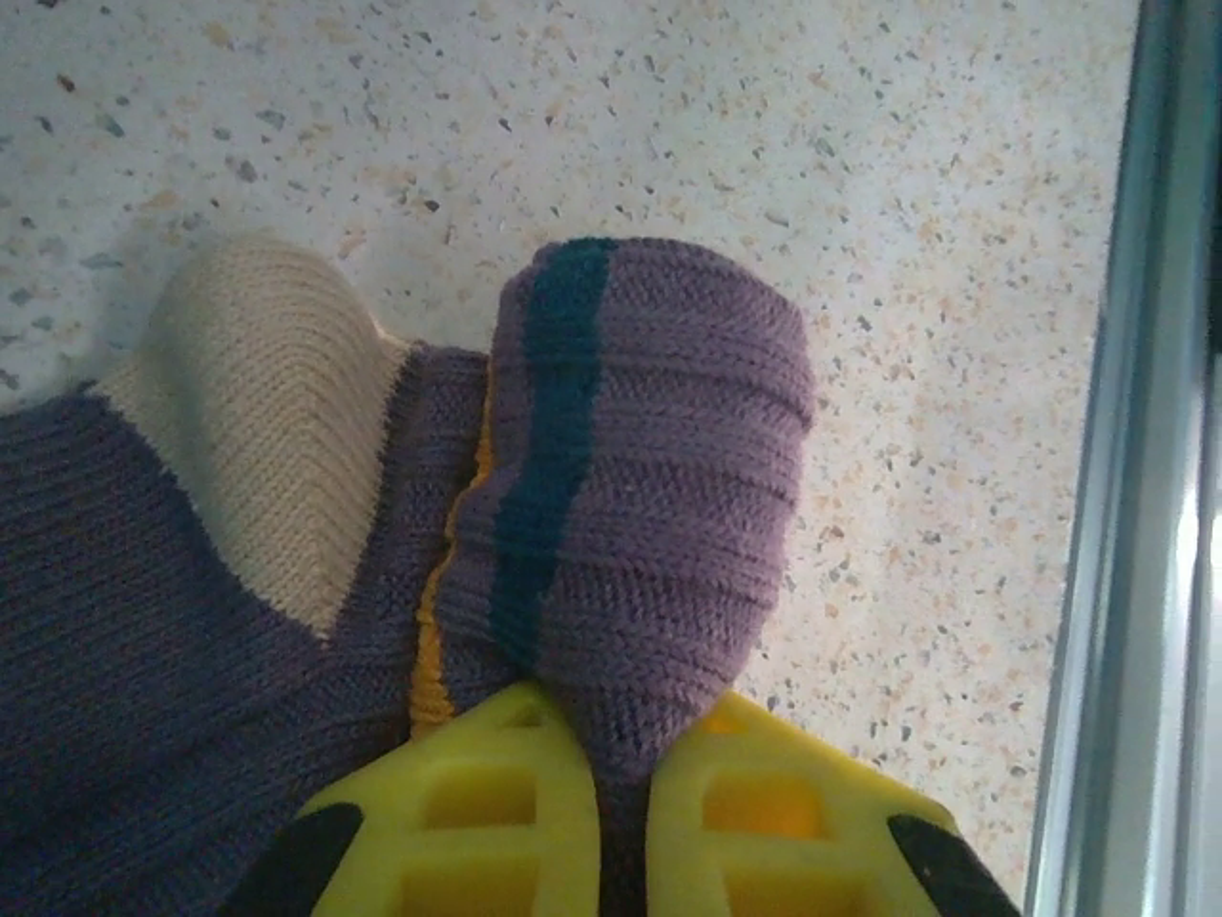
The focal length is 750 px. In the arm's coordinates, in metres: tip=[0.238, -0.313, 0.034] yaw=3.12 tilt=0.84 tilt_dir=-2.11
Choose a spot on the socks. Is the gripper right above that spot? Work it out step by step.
Socks: at (631, 516)
Going straight down, the gripper lands at: (544, 711)
Error right in the image ≈ -0.010 m (as if seen from straight overhead; perspective puts the point's pixel right of the landing spot)
Error up in the image ≈ 0.024 m
Image right, in the arm's axes = (cos(yaw), sin(yaw)) = (cos(3.12), sin(3.12)) = (-1.000, 0.022)
Image up, in the arm's axes = (-sin(yaw), cos(yaw)) = (-0.022, -1.000)
Move = error right * image right + error up * image up = -0.010 * (-1.000, 0.022) + 0.024 * (-0.022, -1.000) = (0.009, -0.024) m
Goal = tip + move = (0.238, -0.313) + (0.009, -0.024) = (0.247, -0.337) m
Length of the move = sqrt(0.009^2 + (-0.024)^2) = 0.026 m
Lined up (within 0.02 m)? 0.026 >= 0.02, so no
